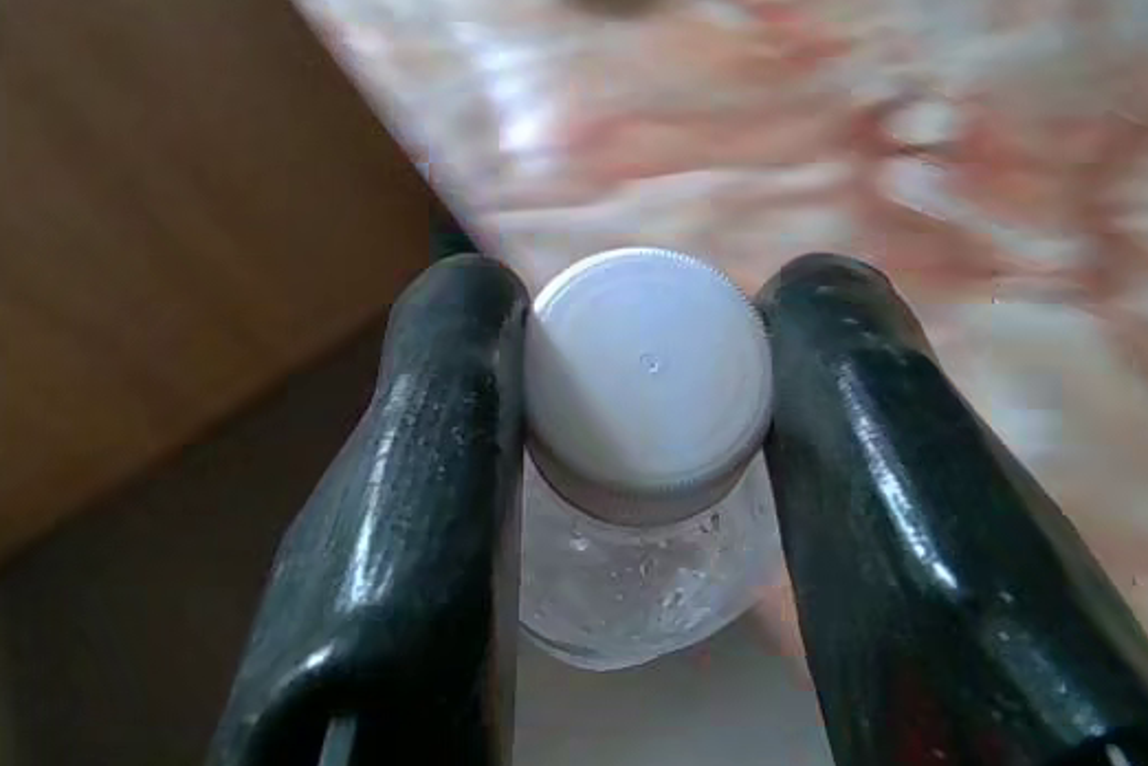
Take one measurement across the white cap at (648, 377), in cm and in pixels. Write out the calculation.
Actual span ≈ 2.9 cm
Edges: (648, 249), (648, 522)
Apparent span = 522 - 249 = 273 px
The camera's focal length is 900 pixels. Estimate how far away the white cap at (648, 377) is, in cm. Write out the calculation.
Depth = focal length × actual span / apparent span = 900 × 2.9 / 273 = 9.6 cm
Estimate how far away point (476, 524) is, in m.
0.060
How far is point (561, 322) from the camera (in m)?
0.093
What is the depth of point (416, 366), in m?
0.075
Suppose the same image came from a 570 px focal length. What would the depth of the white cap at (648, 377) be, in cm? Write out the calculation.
Depth = focal length × actual span / apparent span = 570 × 2.9 / 273 = 6.1 cm
